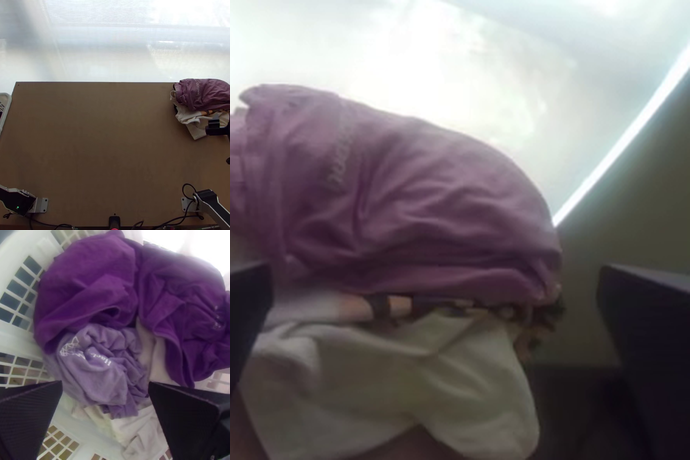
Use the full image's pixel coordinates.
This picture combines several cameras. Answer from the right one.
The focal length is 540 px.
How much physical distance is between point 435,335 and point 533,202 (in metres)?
0.145

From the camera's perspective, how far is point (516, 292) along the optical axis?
0.425 m

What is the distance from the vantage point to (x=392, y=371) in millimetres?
398

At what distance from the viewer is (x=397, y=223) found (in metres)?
0.407

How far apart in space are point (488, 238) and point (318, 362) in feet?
0.548

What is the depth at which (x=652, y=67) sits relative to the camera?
0.758m

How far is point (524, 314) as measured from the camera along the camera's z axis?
45.0 cm

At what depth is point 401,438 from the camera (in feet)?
1.389

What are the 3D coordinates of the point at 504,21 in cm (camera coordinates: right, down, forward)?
(6.1, -27.6, 67.0)

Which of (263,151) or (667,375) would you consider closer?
(667,375)

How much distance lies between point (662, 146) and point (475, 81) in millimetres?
379

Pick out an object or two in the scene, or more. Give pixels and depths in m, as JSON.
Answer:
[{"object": "mauve garment", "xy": [398, 198], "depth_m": 0.423}]

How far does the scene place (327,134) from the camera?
1.311ft

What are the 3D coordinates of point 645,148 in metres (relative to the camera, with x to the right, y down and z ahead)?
(0.327, -0.136, 0.893)

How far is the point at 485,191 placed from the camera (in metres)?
0.448

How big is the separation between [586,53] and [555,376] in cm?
115.0

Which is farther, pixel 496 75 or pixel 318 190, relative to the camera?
pixel 496 75

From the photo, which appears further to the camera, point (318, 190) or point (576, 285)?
point (576, 285)
